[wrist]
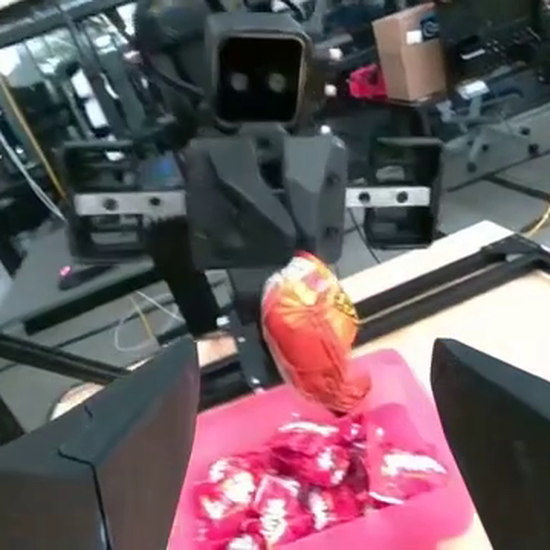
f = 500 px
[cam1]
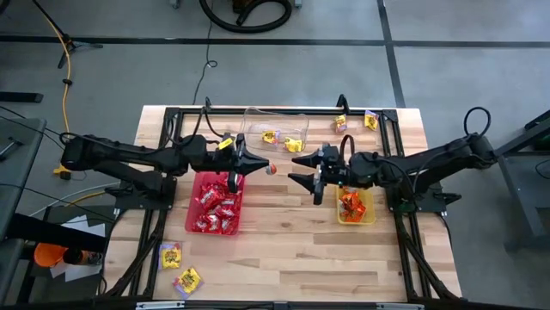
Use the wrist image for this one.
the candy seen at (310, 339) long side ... 0.06 metres
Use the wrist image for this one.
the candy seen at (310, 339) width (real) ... 0.03 metres
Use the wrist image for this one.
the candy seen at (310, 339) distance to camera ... 0.16 metres
